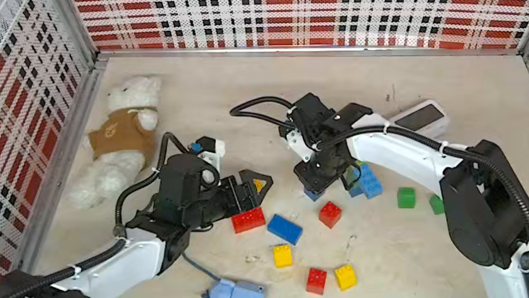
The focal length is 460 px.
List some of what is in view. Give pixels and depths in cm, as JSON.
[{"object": "red long lego brick", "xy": [245, 221], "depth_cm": 91.3}, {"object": "yellow square lego brick", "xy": [282, 254], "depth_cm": 86.8}, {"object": "white teddy bear brown shirt", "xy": [120, 150], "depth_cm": 93.4}, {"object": "yellow small lego brick", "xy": [346, 276], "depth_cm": 84.5}, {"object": "red square lego brick", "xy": [316, 278], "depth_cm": 82.4}, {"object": "white digital clock", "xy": [433, 121], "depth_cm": 102.5}]
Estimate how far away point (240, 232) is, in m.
0.914
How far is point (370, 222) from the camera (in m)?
0.940
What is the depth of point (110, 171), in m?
0.876
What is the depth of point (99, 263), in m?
0.529
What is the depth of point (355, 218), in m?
0.944
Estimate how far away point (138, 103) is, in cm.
102.0
